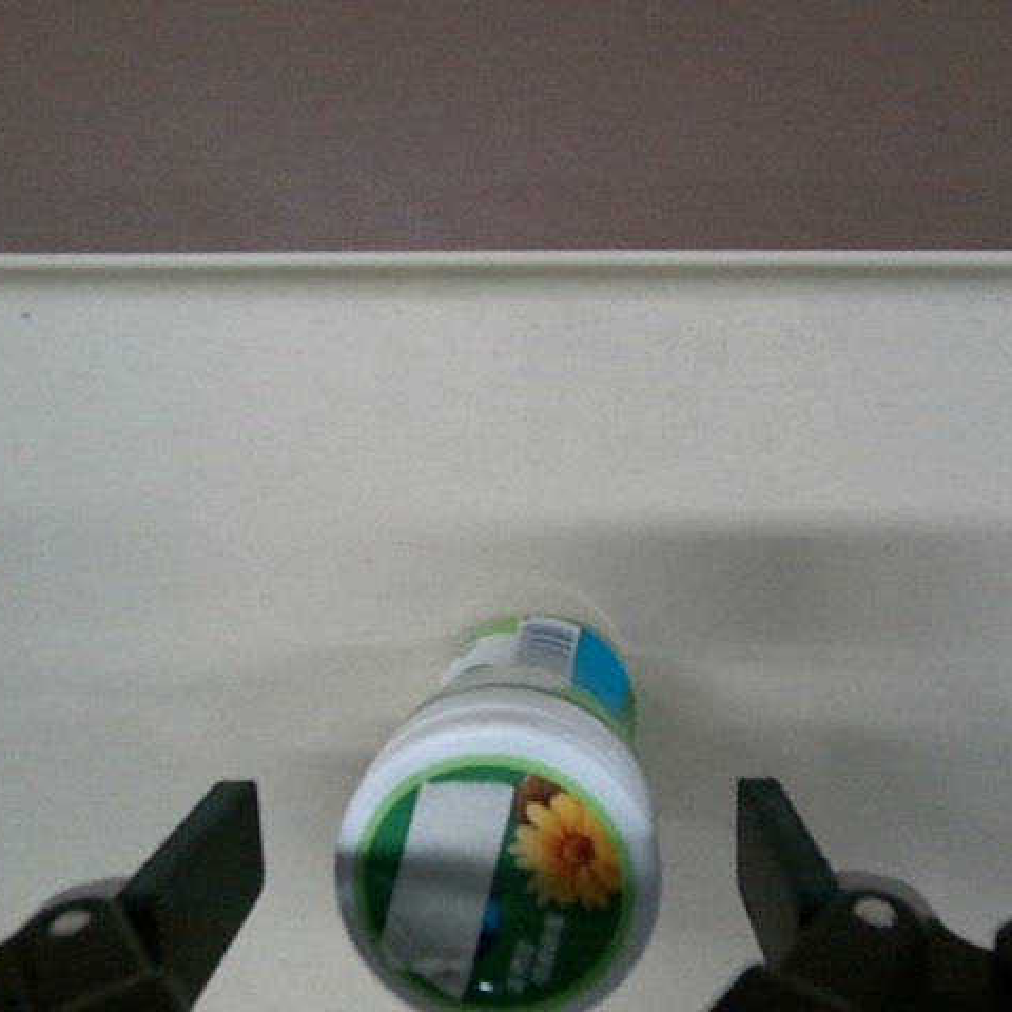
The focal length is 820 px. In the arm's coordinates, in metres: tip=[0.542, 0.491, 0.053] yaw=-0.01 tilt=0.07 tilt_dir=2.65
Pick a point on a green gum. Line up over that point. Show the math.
Green gum: at (502, 833)
Where the gripper would land: (502, 786)
Error right in the image ≈ 0.004 m
Error up in the image ≈ 0.003 m
Image right, in the arm's axes = (cos(yaw), sin(yaw)) = (cos(-0.01), sin(-0.01)) = (1.000, -0.010)
Image up, in the arm's axes = (-sin(yaw), cos(yaw)) = (0.010, 1.000)
Move = error right * image right + error up * image up = 0.004 * (1.000, -0.010) + 0.003 * (0.010, 1.000) = (0.004, 0.003) m
Goal = tip + move = (0.542, 0.491) + (0.004, 0.003) = (0.546, 0.494) m
Distance to move = sqrt(0.004^2 + 0.003^2) = 0.005 m
Lined up already (within 0.02 m)? 0.005 < 0.02, so yes
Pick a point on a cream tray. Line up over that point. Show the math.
Cream tray: at (188, 464)
Where the gripper would land: (502, 786)
Error right in the image ≈ -0.090 m
Error up in the image ≈ 0.061 m
Image right, in the arm's axes = (cos(yaw), sin(yaw)) = (cos(-0.01), sin(-0.01)) = (1.000, -0.010)
Image up, in the arm's axes = (-sin(yaw), cos(yaw)) = (0.010, 1.000)
Move = error right * image right + error up * image up = -0.090 * (1.000, -0.010) + 0.061 * (0.010, 1.000) = (-0.089, 0.062) m
Goal = tip + move = (0.542, 0.491) + (-0.089, 0.062) = (0.453, 0.553) m
Distance to move = sqrt((-0.089)^2 + 0.062^2) = 0.108 m
Lined up already (within 0.02 m)? 0.108 >= 0.02, so no
